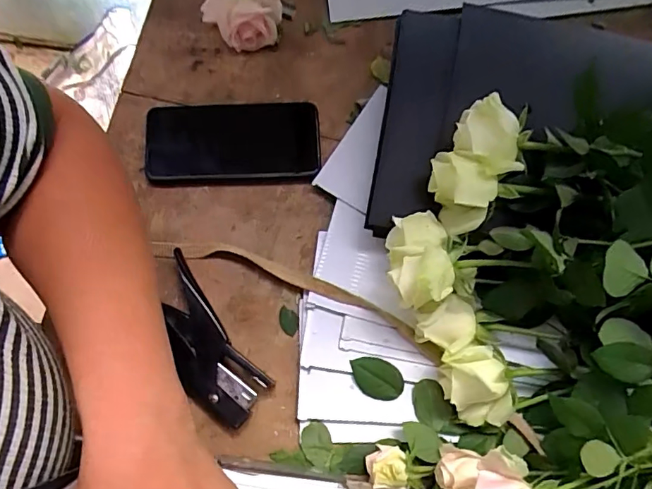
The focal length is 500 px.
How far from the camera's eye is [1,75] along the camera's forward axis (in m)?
0.261

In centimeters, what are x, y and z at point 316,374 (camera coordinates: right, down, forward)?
(-0.8, 10.9, 40.8)

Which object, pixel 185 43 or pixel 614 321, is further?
pixel 185 43

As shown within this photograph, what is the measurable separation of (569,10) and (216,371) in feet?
1.635

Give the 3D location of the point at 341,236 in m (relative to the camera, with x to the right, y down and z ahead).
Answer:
(0.013, -0.006, 0.442)

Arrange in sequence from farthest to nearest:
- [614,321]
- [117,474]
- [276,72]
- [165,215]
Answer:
[276,72] → [165,215] → [614,321] → [117,474]

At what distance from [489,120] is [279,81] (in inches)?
8.74

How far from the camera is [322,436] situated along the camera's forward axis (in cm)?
40.1

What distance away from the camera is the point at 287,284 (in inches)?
17.03

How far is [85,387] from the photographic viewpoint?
0.741ft

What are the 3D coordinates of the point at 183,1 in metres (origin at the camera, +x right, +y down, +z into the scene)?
(-0.145, -0.244, 0.515)

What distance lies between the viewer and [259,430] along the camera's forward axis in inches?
15.80

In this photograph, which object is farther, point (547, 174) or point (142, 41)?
point (142, 41)

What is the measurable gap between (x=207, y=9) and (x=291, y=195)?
20.6 centimetres

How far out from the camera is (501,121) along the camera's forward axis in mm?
363

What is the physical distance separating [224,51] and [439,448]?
1.377 ft

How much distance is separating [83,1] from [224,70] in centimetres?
115.4

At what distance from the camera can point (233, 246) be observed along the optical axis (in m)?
0.438

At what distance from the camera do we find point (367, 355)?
16.24 inches

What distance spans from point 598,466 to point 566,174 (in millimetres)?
205

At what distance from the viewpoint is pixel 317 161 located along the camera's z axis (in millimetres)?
464

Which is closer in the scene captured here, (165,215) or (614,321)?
(614,321)

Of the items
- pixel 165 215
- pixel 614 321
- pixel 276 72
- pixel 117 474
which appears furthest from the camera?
pixel 276 72
